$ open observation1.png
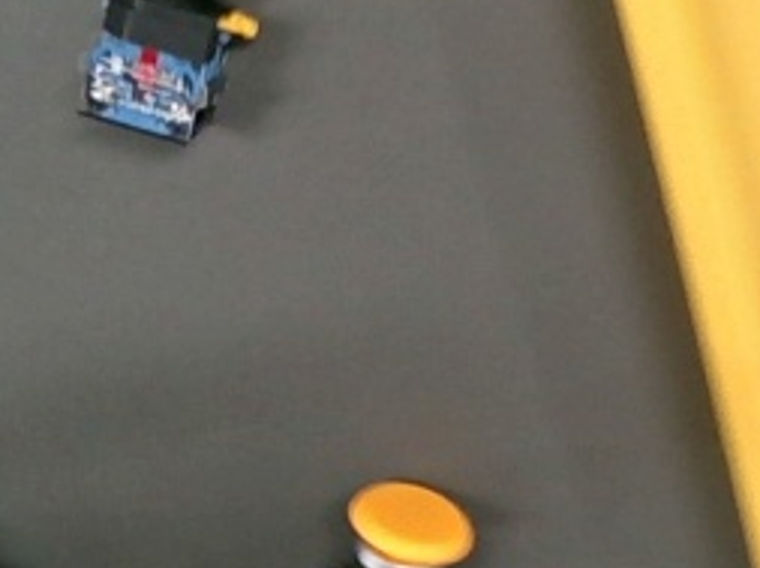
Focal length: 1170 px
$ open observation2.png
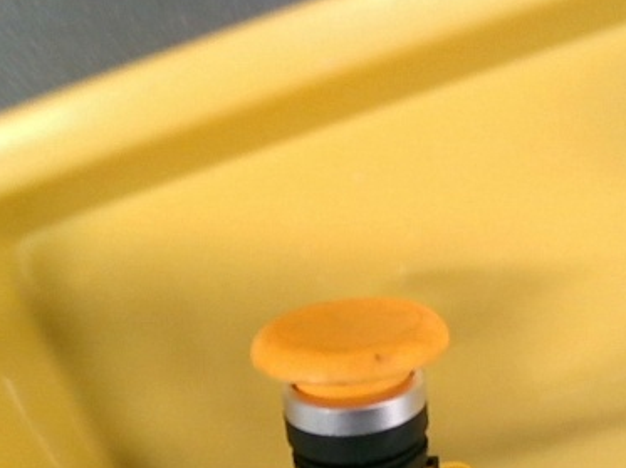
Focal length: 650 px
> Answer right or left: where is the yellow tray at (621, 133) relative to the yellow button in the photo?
right
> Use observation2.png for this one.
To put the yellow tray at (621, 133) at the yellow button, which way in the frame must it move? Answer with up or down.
down
